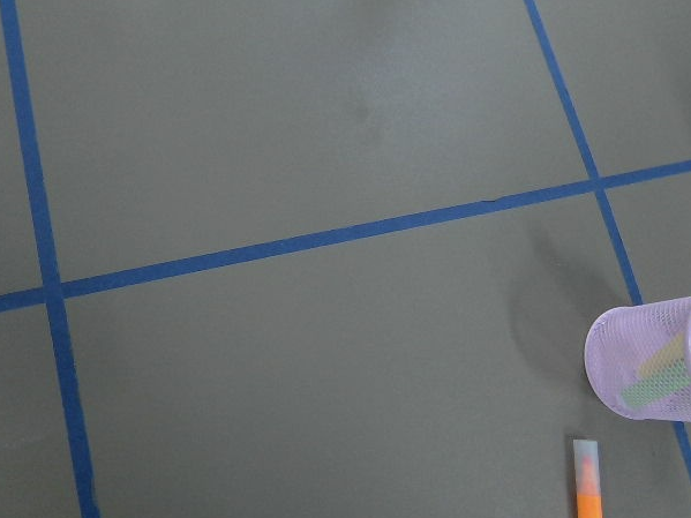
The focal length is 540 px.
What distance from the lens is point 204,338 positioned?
33.8cm

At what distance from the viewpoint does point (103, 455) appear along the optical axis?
310 millimetres

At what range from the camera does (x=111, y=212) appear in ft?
1.119

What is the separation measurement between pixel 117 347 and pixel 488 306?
0.825 ft

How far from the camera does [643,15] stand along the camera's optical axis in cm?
48.6

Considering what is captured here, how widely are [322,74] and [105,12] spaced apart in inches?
6.15

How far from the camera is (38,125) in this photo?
1.122 ft

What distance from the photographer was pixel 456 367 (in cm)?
37.2

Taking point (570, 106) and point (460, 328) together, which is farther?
point (570, 106)

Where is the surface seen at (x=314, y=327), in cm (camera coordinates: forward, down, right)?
(35.5, 4.5, -2.1)

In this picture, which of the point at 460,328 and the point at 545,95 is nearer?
the point at 460,328

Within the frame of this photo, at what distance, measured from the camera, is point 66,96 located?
350 millimetres

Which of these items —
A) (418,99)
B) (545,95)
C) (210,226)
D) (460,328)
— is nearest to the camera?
(210,226)

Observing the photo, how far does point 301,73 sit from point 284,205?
0.341 ft

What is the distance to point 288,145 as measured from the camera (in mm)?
380

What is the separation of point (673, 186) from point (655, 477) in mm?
233

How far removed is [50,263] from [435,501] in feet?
0.939

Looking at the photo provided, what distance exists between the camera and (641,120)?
18.07 inches

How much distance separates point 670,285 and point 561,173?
0.411 ft

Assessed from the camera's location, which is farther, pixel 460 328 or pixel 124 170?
pixel 460 328

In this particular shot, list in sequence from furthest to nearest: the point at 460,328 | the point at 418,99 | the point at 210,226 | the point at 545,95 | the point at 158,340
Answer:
the point at 545,95 > the point at 418,99 > the point at 460,328 > the point at 210,226 > the point at 158,340

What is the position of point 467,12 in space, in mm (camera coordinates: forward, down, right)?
(441, -203, 100)

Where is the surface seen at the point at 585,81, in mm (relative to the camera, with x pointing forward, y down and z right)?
(454, -150, 202)
